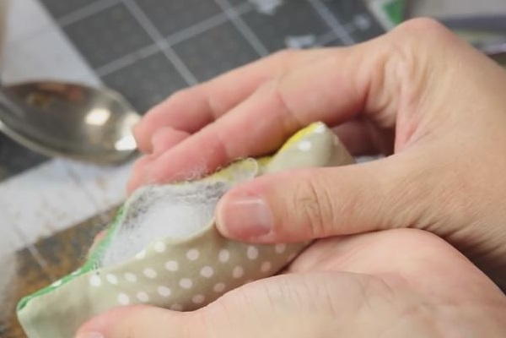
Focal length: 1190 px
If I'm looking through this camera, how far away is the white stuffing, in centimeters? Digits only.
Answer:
35.5
